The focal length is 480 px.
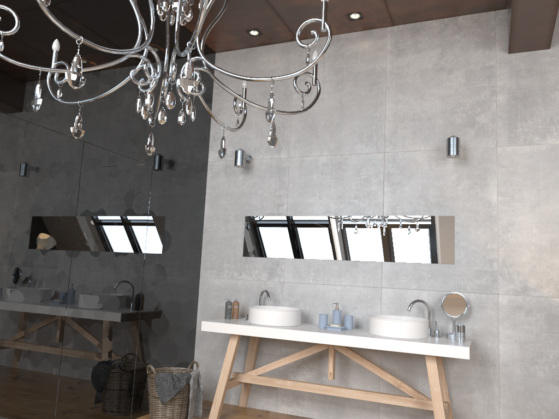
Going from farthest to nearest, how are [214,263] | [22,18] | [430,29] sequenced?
[214,263], [430,29], [22,18]

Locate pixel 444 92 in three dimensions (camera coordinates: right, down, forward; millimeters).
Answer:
(1350, -960, 3969)

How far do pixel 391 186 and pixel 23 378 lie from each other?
2.96 metres

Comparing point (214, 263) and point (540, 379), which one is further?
point (214, 263)

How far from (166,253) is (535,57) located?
11.0 feet

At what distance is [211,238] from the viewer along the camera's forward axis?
4.63 m

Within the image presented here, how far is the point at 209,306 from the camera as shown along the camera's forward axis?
4.54m

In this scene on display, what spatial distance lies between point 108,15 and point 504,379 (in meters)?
3.91

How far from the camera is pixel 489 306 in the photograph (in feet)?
11.9

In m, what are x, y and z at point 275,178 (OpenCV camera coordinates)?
(-0.04, -0.29, 4.46)

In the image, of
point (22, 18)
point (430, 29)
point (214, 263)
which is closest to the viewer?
point (22, 18)

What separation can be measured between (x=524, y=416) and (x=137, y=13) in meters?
3.56

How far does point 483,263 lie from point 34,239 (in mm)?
3131

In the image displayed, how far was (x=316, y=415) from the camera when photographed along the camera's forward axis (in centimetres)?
400

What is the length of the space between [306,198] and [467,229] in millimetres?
1359

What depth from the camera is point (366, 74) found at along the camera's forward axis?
13.9 feet

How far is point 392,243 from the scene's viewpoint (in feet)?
13.0

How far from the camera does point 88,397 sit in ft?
10.9

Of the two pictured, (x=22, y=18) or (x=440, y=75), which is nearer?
(x=22, y=18)

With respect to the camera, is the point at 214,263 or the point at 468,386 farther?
the point at 214,263

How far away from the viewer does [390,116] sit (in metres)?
4.12

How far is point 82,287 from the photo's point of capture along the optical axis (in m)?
3.28

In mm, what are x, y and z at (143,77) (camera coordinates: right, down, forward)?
(-1089, -1062, 3885)
